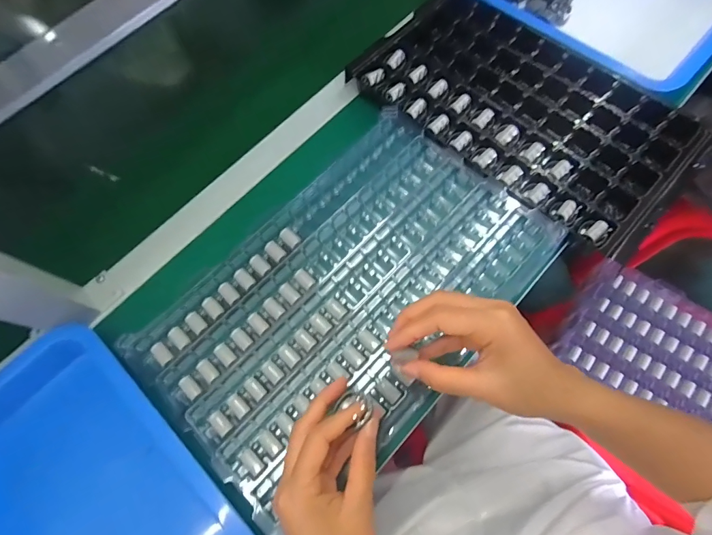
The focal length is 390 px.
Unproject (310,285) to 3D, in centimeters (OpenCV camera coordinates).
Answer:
(-4.3, 1.7, 37.6)

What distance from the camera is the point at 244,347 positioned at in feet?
1.181

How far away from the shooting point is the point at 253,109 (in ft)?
4.810

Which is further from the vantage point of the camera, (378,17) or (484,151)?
(378,17)

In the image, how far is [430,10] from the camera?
485 mm

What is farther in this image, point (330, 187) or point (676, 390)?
point (676, 390)

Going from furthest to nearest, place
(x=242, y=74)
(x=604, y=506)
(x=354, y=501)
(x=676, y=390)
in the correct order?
(x=242, y=74) > (x=676, y=390) > (x=604, y=506) > (x=354, y=501)

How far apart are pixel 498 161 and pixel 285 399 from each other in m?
0.319

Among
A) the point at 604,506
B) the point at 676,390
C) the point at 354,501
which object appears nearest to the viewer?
the point at 354,501

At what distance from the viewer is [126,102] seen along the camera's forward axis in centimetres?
120.9

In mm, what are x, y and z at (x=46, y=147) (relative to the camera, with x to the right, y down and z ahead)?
(-815, -316, 1071)

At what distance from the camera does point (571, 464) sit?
435mm

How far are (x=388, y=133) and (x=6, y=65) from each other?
0.898 meters

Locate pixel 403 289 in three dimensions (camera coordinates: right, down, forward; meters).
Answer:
(0.046, 0.022, 0.372)

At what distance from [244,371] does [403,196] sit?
0.231 metres

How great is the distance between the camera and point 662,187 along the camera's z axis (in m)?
0.363

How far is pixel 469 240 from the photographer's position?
0.381m

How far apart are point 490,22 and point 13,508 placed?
73.6 cm

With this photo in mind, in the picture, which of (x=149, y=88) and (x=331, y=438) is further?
(x=149, y=88)

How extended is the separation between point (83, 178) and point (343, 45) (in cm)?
94.6

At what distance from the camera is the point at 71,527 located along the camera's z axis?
418 millimetres

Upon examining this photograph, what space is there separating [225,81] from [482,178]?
125.2cm

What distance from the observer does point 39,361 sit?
1.416 feet
